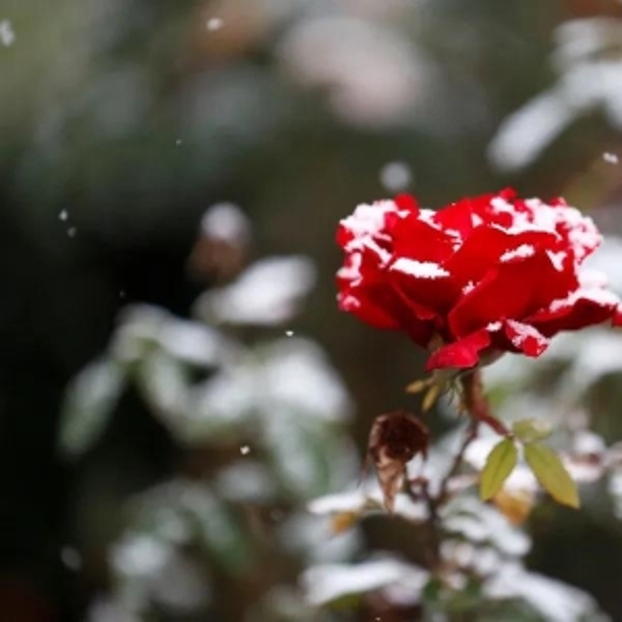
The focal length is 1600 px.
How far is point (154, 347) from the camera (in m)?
0.679
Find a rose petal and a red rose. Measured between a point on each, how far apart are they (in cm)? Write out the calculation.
Rose petal: at (513, 293), depth ≈ 43.9 cm
Red rose: at (473, 274), depth ≈ 44.1 cm
Offset in the image plane ≈ 1.2 cm
Depth offset = 44.1 - 43.9 = 0.2 cm
Distance = √(offset in the image plane² + depth offset²) = √(1.2² + 0.2²) = 1.2 cm
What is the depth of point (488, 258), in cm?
43.9
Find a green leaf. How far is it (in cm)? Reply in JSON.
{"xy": [90, 405], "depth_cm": 66.7}
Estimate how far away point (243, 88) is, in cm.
90.9
